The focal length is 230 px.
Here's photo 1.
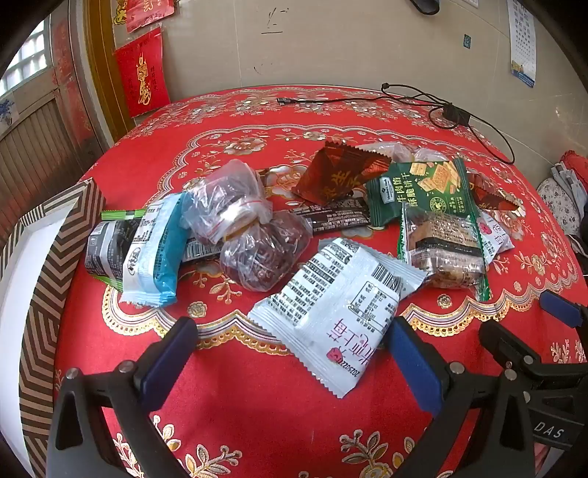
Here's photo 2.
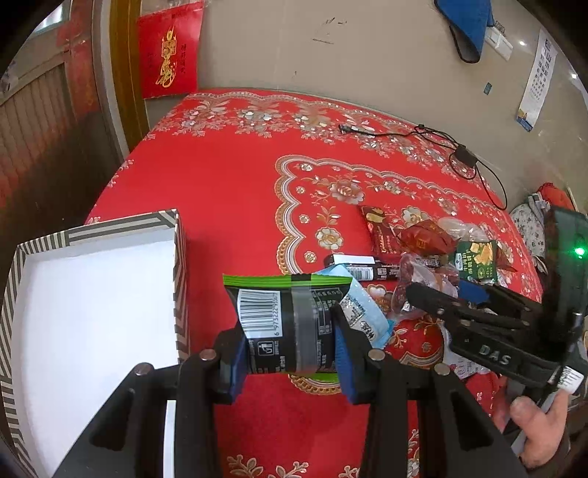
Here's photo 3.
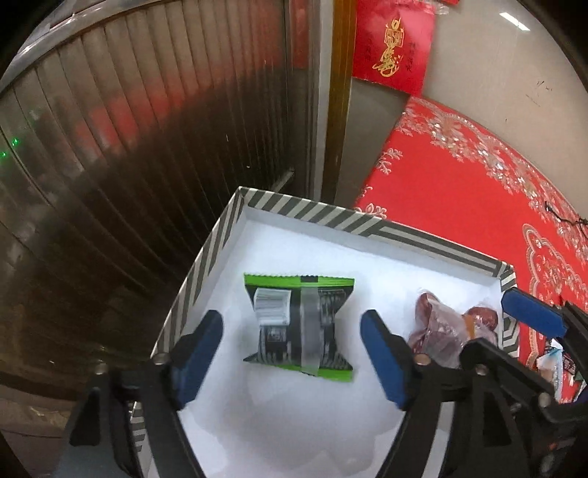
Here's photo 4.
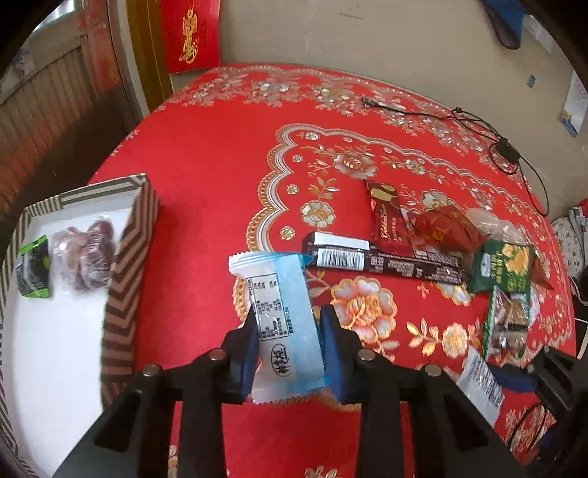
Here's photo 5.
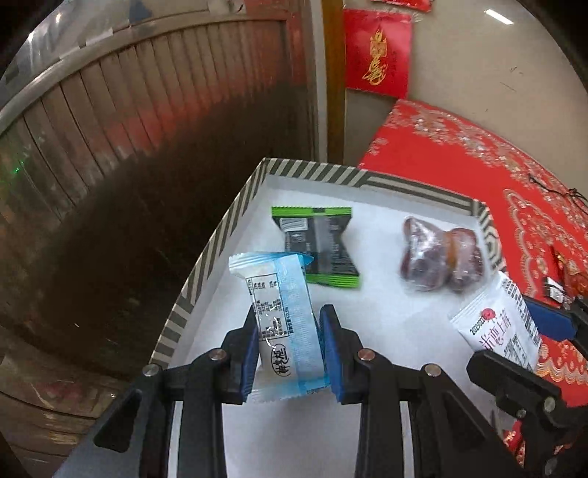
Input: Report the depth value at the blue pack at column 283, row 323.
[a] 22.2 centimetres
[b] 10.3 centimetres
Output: b
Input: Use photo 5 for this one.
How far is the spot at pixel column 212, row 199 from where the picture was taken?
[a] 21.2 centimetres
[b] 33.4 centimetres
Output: b
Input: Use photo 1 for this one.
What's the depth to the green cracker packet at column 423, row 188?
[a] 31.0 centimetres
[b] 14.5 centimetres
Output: b
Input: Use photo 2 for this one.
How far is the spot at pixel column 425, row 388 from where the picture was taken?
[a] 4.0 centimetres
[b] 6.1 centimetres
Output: b
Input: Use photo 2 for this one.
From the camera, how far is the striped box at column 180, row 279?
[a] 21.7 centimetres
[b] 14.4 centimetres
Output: b
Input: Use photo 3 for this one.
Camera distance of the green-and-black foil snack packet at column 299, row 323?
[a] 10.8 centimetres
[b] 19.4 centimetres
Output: a
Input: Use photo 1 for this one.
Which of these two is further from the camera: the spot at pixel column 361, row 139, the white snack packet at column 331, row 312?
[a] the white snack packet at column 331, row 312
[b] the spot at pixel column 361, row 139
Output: b
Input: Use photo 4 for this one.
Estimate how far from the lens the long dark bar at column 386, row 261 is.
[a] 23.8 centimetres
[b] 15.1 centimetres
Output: b
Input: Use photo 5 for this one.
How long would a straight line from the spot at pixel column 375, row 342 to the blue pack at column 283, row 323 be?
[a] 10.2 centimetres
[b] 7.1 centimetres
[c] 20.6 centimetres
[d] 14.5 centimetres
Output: b
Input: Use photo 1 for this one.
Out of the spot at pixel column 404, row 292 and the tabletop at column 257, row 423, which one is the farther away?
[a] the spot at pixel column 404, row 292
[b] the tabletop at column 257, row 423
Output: a
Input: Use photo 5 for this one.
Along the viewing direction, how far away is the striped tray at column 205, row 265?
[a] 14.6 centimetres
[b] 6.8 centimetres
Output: a
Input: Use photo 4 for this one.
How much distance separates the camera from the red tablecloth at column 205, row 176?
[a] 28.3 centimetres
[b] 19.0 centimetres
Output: b
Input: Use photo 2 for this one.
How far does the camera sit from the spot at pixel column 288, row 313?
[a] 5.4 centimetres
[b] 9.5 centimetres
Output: b
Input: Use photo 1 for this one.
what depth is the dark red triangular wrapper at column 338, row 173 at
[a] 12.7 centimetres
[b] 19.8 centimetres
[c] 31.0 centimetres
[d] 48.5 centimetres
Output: a
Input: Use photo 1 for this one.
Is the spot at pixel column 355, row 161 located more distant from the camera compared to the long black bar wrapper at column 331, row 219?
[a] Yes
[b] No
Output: b
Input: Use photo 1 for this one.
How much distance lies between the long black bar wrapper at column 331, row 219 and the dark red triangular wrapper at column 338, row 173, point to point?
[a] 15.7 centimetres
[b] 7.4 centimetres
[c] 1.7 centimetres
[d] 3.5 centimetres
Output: d
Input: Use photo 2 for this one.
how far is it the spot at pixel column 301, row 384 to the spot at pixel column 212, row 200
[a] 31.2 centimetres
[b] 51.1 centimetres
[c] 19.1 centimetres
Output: c
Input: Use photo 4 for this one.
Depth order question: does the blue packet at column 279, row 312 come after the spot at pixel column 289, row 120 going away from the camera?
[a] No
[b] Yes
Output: a
